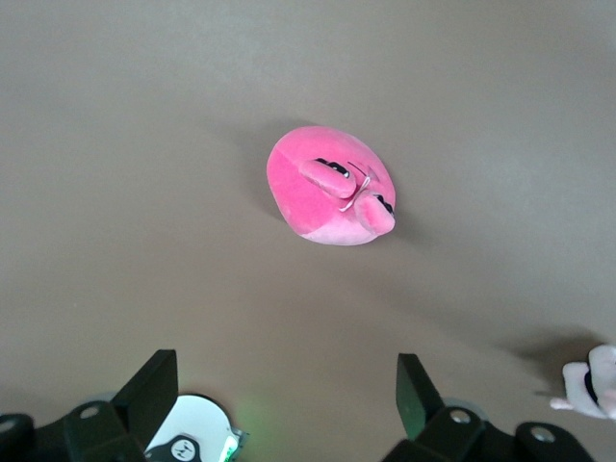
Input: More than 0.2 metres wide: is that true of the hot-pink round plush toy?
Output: no
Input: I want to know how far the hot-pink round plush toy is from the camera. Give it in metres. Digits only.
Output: 0.393
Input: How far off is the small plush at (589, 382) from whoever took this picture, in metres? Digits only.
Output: 0.606
